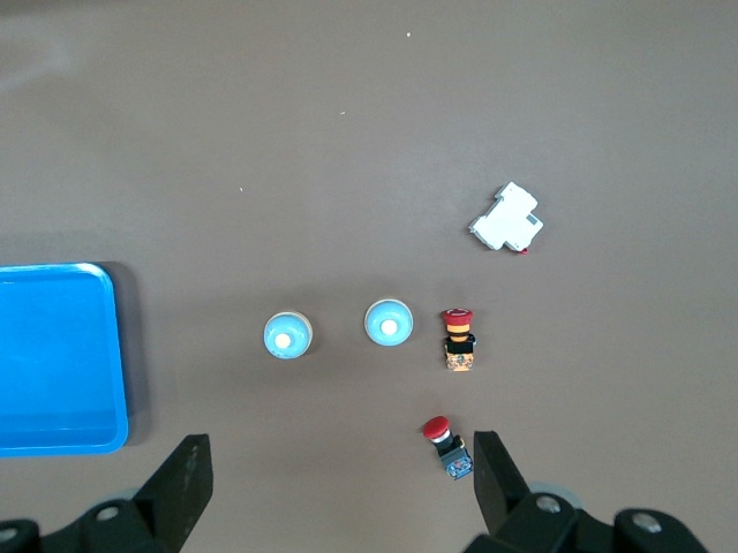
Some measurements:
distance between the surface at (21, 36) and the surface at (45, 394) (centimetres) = 48.7
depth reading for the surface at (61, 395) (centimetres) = 63.0
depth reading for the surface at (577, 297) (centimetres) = 59.0
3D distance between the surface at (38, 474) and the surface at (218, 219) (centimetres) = 46.5
